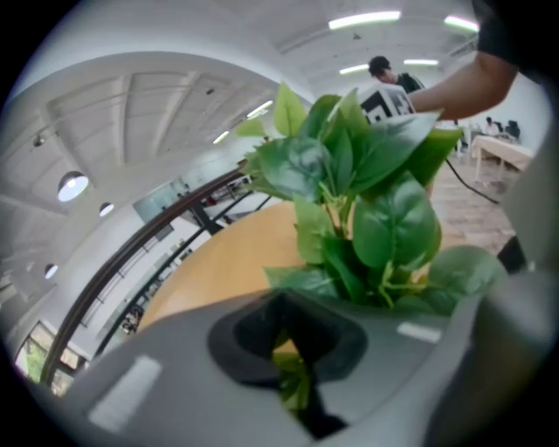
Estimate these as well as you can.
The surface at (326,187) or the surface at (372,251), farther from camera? The surface at (326,187), by depth.
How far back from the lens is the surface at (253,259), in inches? That's 15 inches.
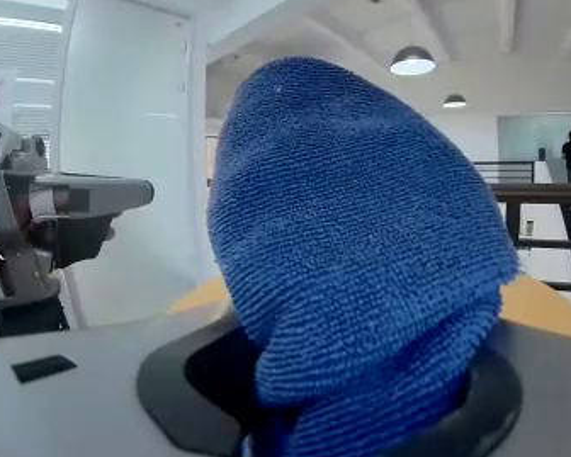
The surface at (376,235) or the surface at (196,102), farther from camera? The surface at (196,102), by depth.
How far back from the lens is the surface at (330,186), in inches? That's 3 inches.
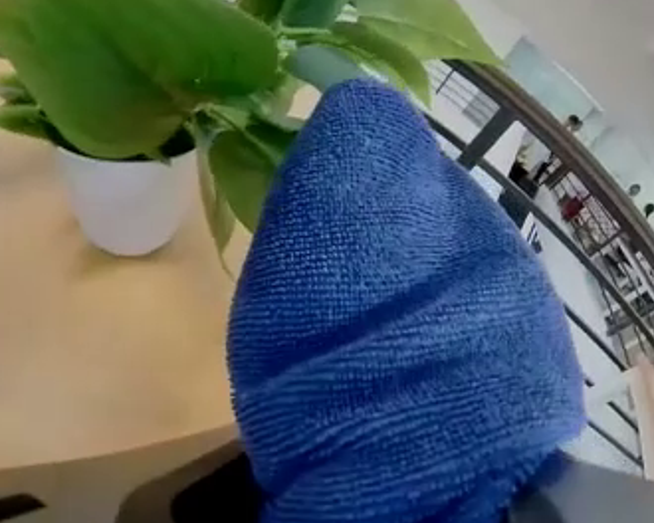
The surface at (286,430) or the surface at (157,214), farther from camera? The surface at (157,214), by depth.
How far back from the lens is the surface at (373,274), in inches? That's 3 inches.
